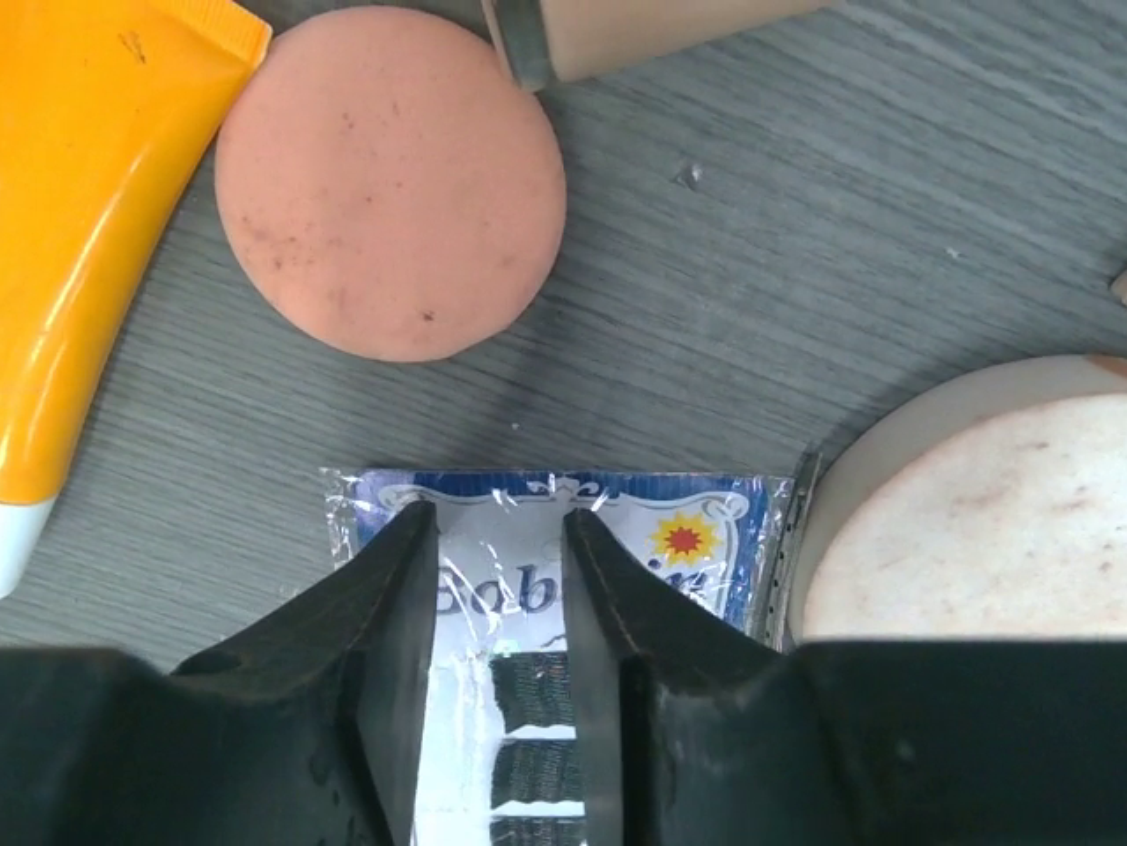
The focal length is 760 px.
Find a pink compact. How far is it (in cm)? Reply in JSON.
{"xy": [388, 159], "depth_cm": 11.0}
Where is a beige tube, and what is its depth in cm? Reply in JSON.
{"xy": [566, 39], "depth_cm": 8.6}
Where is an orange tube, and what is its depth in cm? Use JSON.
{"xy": [67, 97], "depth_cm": 10.3}
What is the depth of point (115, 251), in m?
0.113
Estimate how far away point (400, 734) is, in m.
0.091
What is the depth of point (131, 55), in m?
0.102
